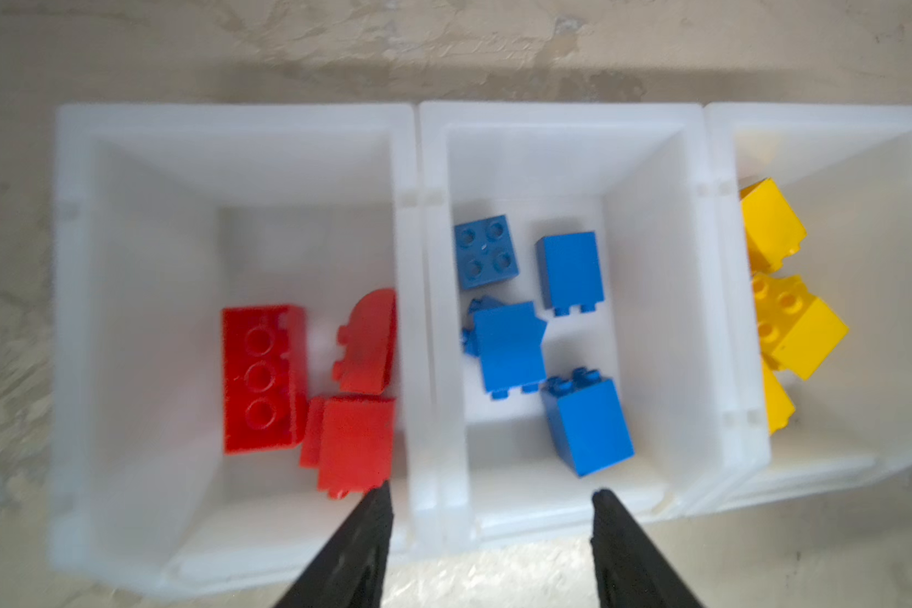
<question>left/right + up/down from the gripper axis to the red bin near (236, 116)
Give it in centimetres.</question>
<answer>Move the gripper 9.0 cm left and 8.4 cm up.</answer>
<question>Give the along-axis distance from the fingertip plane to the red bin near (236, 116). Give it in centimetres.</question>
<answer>It's 8.5 cm.</answer>
